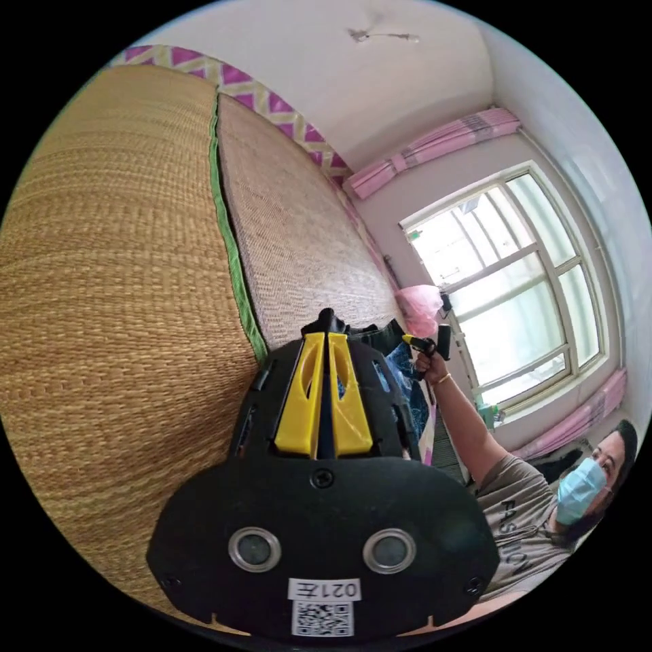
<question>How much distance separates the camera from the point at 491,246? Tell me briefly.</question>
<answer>Looks like 51.3 inches.</answer>
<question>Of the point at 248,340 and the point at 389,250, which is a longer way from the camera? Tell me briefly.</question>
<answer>The point at 389,250, by depth.</answer>
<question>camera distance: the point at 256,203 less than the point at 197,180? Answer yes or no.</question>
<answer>no</answer>
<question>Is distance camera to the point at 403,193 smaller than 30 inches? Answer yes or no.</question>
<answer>no</answer>
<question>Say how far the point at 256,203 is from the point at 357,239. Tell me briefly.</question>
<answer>Just about 31.2 inches.</answer>
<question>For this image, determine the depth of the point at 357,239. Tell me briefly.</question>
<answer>I'd say 38.8 inches.</answer>
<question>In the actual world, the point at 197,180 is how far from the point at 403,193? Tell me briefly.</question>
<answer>Approximately 74.6 inches.</answer>
